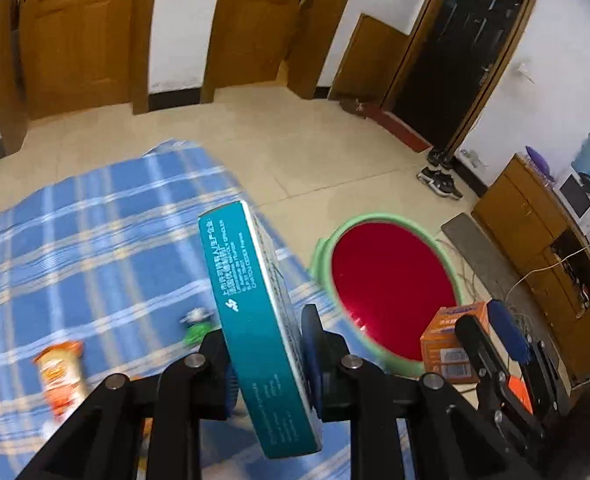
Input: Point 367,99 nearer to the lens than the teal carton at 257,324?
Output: no
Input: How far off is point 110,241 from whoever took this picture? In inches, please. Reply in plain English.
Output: The camera is separated from point 110,241 by 9.0 in.
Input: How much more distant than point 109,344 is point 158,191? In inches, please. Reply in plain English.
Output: Point 158,191 is farther from the camera than point 109,344 by 4.5 in.
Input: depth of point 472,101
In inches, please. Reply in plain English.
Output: Along the camera's viewing axis, point 472,101 is 70.6 in out.
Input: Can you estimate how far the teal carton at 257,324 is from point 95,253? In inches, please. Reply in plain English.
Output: Point 95,253 and the teal carton at 257,324 sit about 9.2 in from each other.
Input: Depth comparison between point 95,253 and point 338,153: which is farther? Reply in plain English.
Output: In this photo, of point 95,253 and point 338,153, the more distant one is point 338,153.
